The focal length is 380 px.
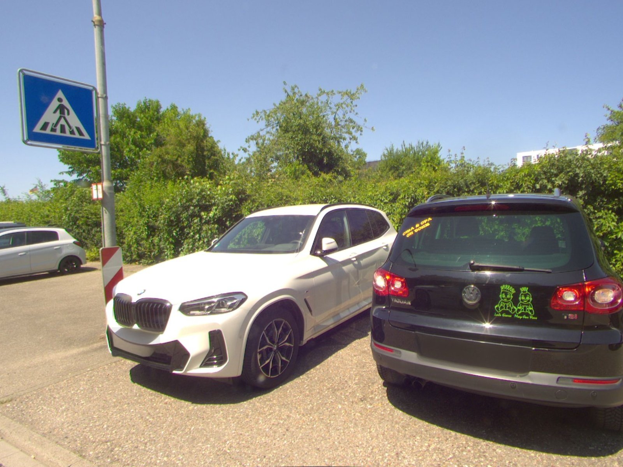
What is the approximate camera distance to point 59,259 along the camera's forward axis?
11.5 meters

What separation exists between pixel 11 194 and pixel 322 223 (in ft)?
78.6

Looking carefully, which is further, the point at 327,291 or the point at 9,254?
the point at 9,254

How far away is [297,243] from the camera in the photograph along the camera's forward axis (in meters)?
4.69

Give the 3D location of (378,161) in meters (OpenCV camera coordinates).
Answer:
(5.13, -5.24, 28.94)

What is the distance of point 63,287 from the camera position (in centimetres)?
938

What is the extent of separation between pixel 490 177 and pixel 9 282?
12583 millimetres

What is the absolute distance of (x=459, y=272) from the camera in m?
2.41

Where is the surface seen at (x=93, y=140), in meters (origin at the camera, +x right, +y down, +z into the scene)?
(-2.77, -1.14, 4.94)

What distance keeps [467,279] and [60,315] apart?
692cm

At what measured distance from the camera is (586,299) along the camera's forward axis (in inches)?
87.9

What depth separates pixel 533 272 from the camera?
2.27 metres

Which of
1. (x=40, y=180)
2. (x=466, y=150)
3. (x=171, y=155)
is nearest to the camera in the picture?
(x=466, y=150)

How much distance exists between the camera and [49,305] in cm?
752

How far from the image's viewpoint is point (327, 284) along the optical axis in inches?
166

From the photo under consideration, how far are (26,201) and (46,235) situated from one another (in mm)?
10089

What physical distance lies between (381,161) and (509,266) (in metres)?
27.5

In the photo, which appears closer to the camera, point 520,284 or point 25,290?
point 520,284

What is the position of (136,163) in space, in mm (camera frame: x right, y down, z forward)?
(-11317, -4358, 25111)

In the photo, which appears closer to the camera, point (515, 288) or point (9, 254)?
point (515, 288)

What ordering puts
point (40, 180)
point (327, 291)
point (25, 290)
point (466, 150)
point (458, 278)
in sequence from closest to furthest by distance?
point (458, 278) → point (327, 291) → point (466, 150) → point (25, 290) → point (40, 180)

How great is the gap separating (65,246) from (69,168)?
63.7 feet

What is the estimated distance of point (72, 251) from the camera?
11771 mm
